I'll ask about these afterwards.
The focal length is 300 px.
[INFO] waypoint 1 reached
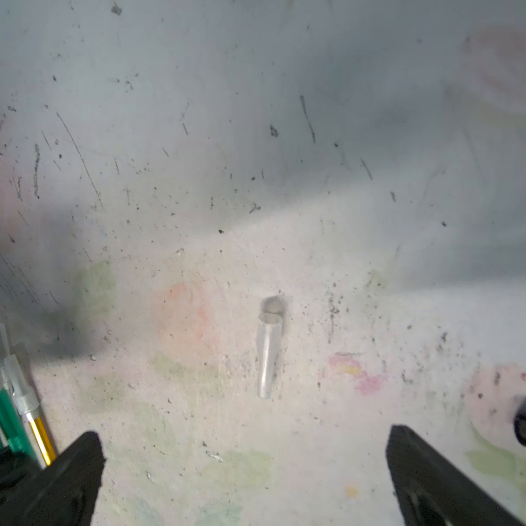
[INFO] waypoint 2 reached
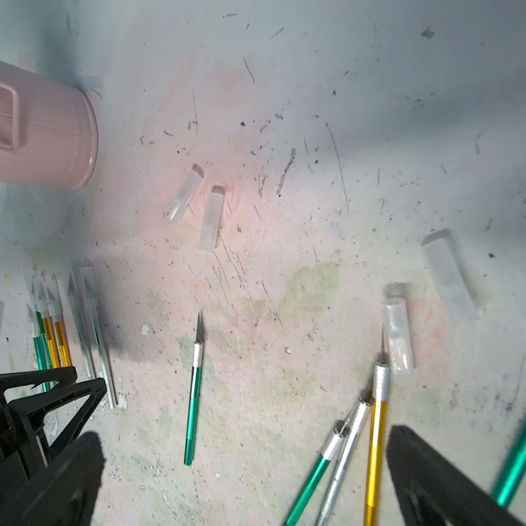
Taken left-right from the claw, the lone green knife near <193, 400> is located 40 mm to the left.
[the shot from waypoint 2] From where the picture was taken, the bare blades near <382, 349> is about 176 mm away.
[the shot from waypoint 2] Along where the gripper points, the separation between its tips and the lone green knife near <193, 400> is 121 mm.
